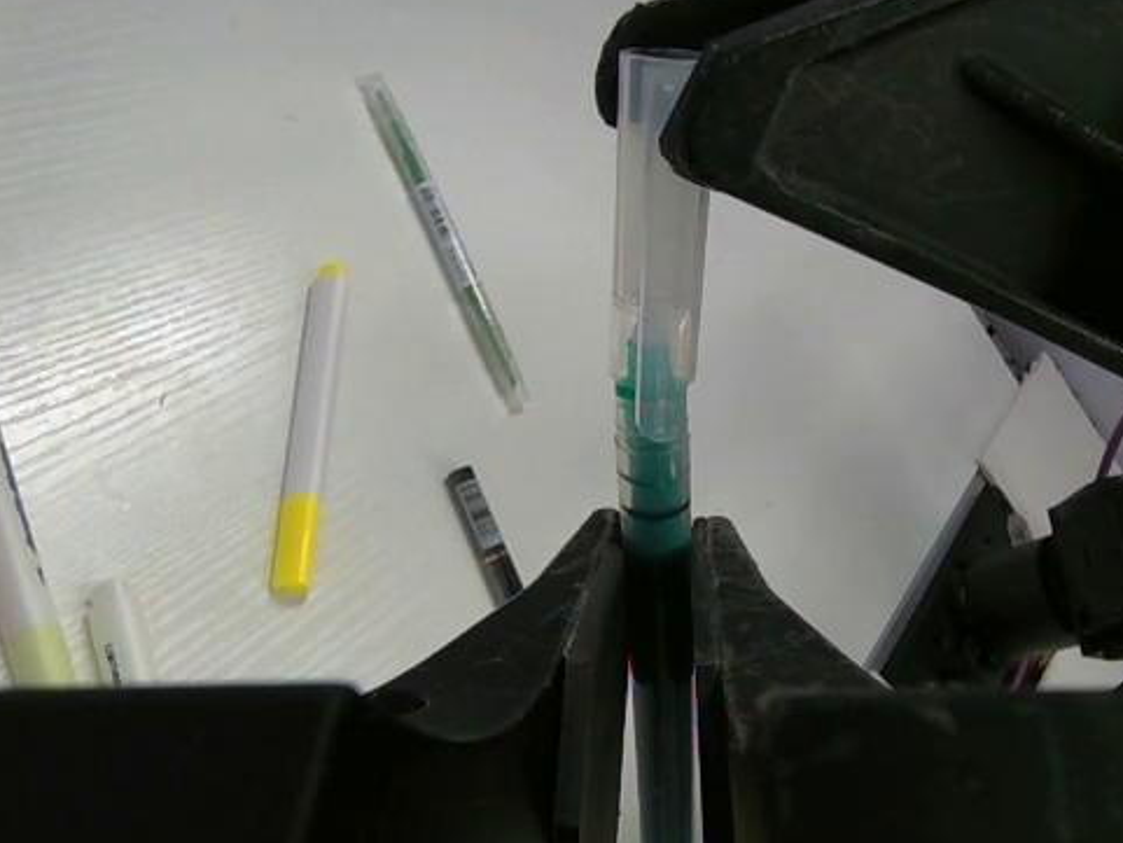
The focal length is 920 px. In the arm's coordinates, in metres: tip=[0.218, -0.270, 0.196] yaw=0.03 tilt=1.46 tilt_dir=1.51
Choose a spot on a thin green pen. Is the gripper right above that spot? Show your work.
Thin green pen: pixel (440, 244)
Spot straight below the gripper: (278, 732)
Error right in the image: about 0.018 m
Error up in the image: about 0.197 m
Image right, in the arm's axes = (cos(yaw), sin(yaw)) = (cos(0.03), sin(0.03)) = (1.000, 0.030)
Image up, in the arm's axes = (-sin(yaw), cos(yaw)) = (-0.030, 1.000)
Move = error right * image right + error up * image up = 0.018 * (1.000, 0.030) + 0.197 * (-0.030, 1.000) = (0.012, 0.198) m
New position = tip + move = (0.218, -0.270) + (0.012, 0.198) = (0.230, -0.072) m
Length of the move = sqrt(0.012^2 + 0.198^2) = 0.198 m
Lined up (within 0.02 m)? 0.198 >= 0.02, so no
